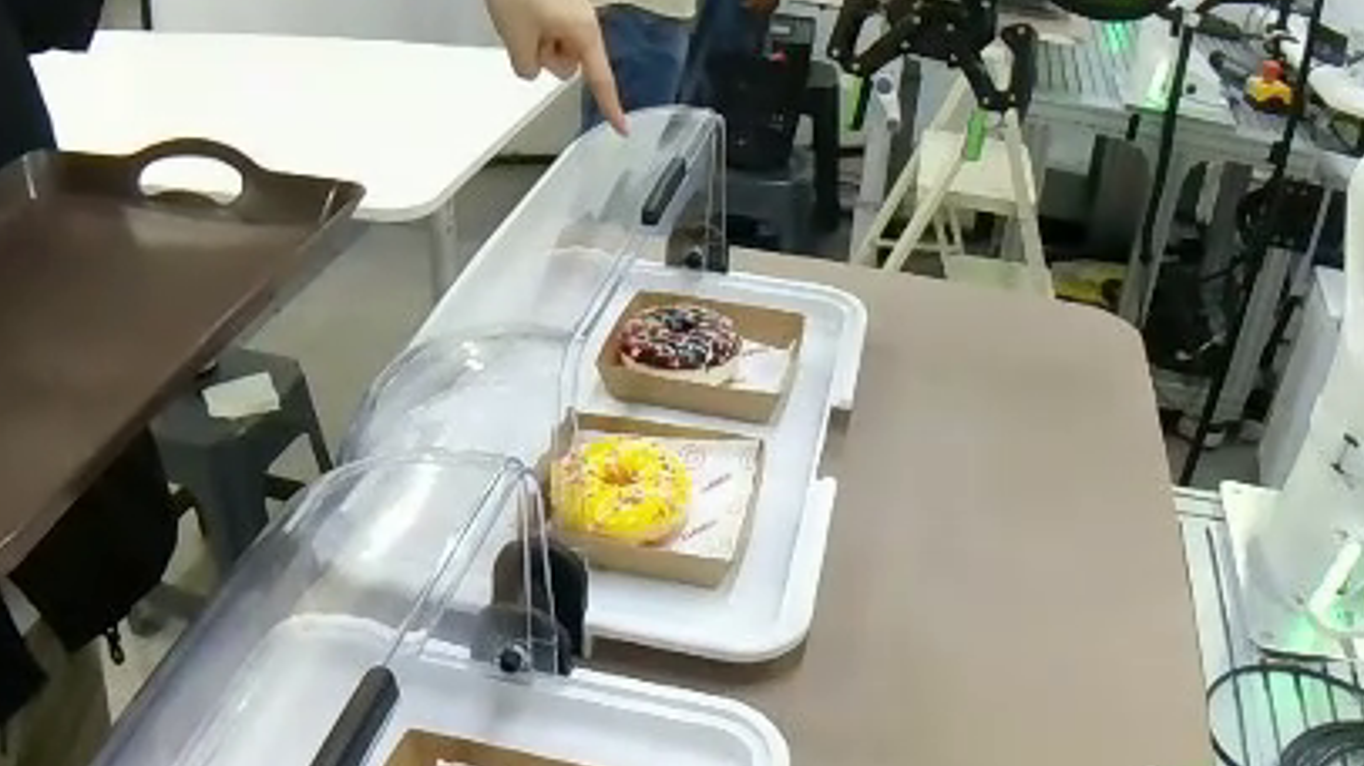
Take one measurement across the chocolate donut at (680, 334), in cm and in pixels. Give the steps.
True span ≈ 9.7 cm
Edges: (619, 337), (740, 337)
Span in pixels = 740 − 619 = 121 px
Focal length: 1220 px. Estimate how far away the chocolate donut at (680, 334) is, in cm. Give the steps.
Depth = focal length × true span / span in pixels = 1220 × 9.7 / 121 = 97.8 cm
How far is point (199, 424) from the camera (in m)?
1.686
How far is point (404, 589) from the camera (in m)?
0.488
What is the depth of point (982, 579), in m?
0.776
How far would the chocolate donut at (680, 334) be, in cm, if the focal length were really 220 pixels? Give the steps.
Depth = focal length × true span / span in pixels = 220 × 9.7 / 121 = 17.6 cm
